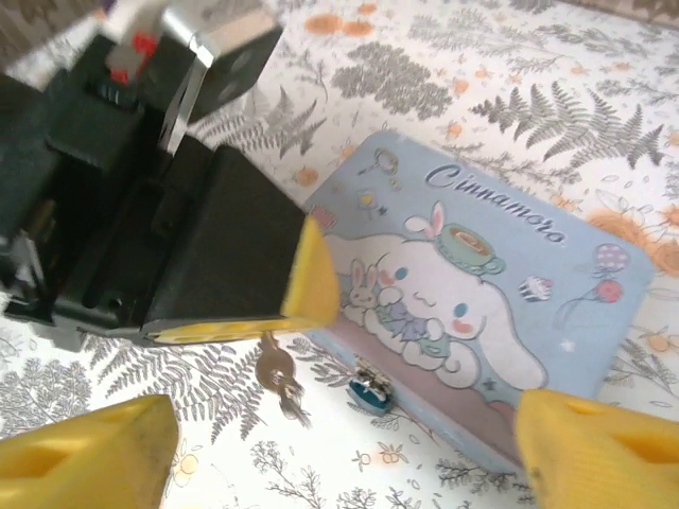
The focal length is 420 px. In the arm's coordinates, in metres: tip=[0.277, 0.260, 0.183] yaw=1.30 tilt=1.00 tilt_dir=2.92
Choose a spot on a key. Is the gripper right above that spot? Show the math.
Key: at (276, 376)
Going straight down, the gripper lands at: (369, 471)
Error right in the picture: about -0.057 m
Error up in the picture: about 0.056 m
Picture right, in the arm's axes = (cos(yaw), sin(yaw)) = (cos(1.30), sin(1.30)) = (0.267, 0.964)
Picture up, in the arm's axes = (-sin(yaw), cos(yaw)) = (-0.964, 0.267)
Move = error right * picture right + error up * picture up = -0.057 * (0.267, 0.964) + 0.056 * (-0.964, 0.267) = (-0.069, -0.040) m
Goal = tip + move = (0.277, 0.260) + (-0.069, -0.040) = (0.208, 0.220) m
Distance to move = sqrt((-0.069)^2 + (-0.040)^2) = 0.080 m
Lined up (within 0.02 m)? 0.080 >= 0.02, so no
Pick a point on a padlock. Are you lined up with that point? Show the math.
Padlock: at (368, 390)
Going straight down, the gripper lands at: (369, 471)
Error right in the picture: about 0.003 m
Error up in the picture: about 0.038 m
Picture right, in the arm's axes = (cos(yaw), sin(yaw)) = (cos(1.30), sin(1.30)) = (0.267, 0.964)
Picture up, in the arm's axes = (-sin(yaw), cos(yaw)) = (-0.964, 0.267)
Move = error right * picture right + error up * picture up = 0.003 * (0.267, 0.964) + 0.038 * (-0.964, 0.267) = (-0.036, 0.013) m
Goal = tip + move = (0.277, 0.260) + (-0.036, 0.013) = (0.241, 0.273) m
Distance to move = sqrt((-0.036)^2 + 0.013^2) = 0.038 m
Lined up (within 0.02 m)? 0.038 >= 0.02, so no
